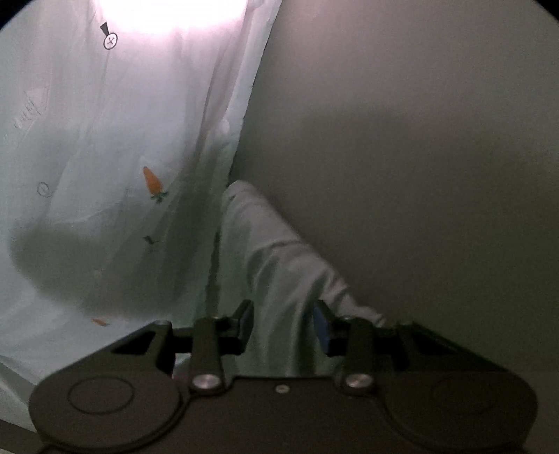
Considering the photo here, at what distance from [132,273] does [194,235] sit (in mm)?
177

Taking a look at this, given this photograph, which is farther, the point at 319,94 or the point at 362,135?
the point at 319,94

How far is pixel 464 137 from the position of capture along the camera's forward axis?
0.342 feet

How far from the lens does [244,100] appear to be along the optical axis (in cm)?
38.4

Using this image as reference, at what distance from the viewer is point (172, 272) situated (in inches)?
22.61

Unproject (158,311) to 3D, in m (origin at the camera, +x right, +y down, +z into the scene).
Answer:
(-0.347, 0.191, 0.638)

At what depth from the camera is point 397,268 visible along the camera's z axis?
0.497ft

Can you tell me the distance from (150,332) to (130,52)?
39.6cm

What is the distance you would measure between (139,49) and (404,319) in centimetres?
45.3

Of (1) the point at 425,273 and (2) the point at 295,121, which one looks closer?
(1) the point at 425,273

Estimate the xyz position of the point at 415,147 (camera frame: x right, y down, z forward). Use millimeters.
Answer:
(79, -57, 133)

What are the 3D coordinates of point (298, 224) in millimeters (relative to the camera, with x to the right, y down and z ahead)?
(14, -18, 244)

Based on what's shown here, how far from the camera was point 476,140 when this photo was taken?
0.099 m

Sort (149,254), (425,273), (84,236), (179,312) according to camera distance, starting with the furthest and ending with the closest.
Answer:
(179,312) → (149,254) → (84,236) → (425,273)

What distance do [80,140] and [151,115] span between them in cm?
13.5

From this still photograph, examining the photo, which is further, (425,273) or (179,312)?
(179,312)

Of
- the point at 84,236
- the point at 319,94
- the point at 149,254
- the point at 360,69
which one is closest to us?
the point at 360,69

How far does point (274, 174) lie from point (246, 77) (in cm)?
21.1

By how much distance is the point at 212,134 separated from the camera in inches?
16.02

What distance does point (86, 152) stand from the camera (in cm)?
32.2

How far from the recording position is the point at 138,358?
6.4 cm

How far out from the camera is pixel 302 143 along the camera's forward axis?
240mm

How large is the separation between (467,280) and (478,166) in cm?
6.0
